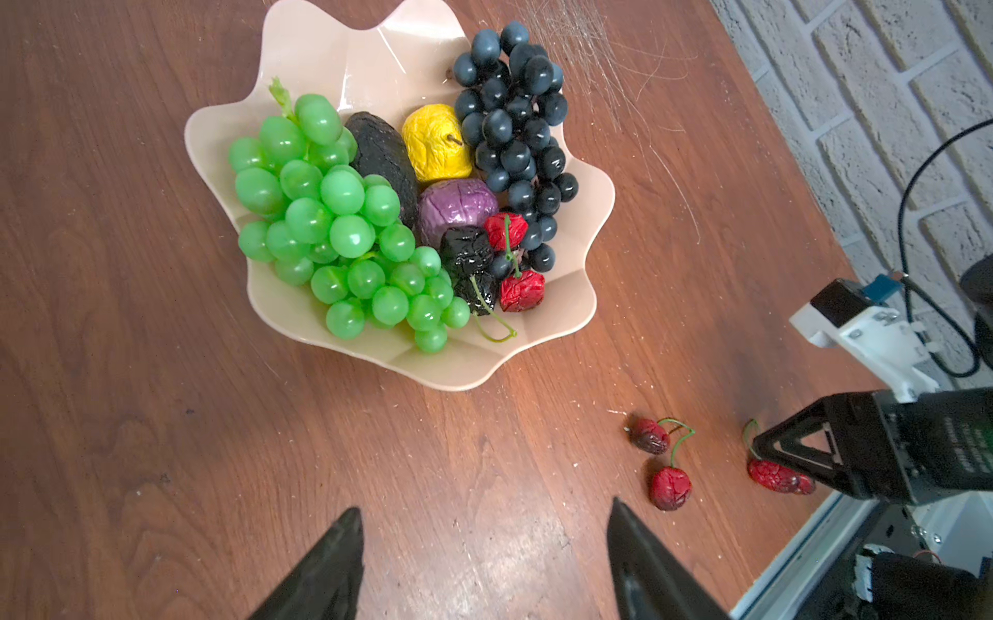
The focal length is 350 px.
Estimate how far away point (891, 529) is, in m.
0.35
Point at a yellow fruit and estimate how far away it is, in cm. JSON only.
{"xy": [435, 142], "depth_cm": 23.0}
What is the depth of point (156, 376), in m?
0.20
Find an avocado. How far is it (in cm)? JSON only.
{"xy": [382, 155], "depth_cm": 21.1}
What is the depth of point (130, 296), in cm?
20.5
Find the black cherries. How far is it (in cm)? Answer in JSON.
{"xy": [467, 257], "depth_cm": 20.8}
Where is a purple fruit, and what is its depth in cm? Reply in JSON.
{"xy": [457, 207], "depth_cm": 22.2}
